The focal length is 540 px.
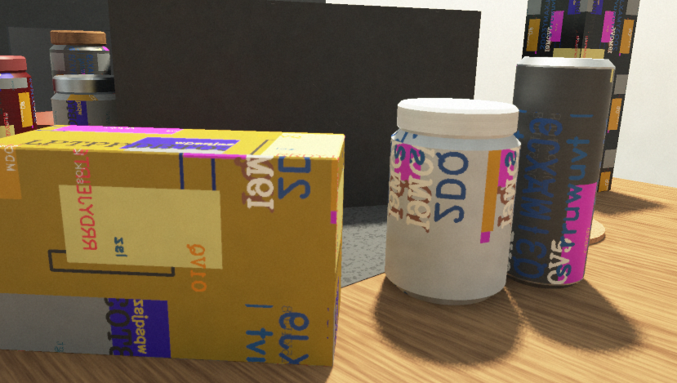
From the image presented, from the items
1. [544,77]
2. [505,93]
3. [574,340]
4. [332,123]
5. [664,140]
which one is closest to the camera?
[574,340]

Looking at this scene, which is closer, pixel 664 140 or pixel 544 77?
pixel 544 77

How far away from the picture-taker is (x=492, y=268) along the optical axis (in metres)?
0.292

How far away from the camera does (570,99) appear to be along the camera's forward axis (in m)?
0.291

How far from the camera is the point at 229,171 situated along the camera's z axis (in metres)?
0.218

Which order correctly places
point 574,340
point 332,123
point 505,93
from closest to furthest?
point 574,340
point 332,123
point 505,93

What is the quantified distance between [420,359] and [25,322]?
0.178 meters

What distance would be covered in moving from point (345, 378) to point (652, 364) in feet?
0.464

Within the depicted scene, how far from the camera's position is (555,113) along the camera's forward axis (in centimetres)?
29.5

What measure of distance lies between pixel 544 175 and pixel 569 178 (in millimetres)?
13

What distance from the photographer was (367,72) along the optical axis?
451mm

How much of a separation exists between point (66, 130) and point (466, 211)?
8.04 inches

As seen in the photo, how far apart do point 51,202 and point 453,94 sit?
34.9 cm

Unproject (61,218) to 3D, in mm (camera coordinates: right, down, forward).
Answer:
(-116, 11, 227)

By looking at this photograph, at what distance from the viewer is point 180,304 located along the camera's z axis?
0.768 ft

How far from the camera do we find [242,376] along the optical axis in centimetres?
23.1

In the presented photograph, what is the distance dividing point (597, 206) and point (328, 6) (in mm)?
305

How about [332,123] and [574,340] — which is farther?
[332,123]

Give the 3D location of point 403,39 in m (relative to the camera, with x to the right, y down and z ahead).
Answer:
(0.054, -0.128, 0.453)

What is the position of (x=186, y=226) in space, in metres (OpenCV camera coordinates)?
(-0.063, 0.015, 0.225)

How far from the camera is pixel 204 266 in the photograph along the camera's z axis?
0.752 ft

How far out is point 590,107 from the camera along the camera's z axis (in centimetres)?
29.2
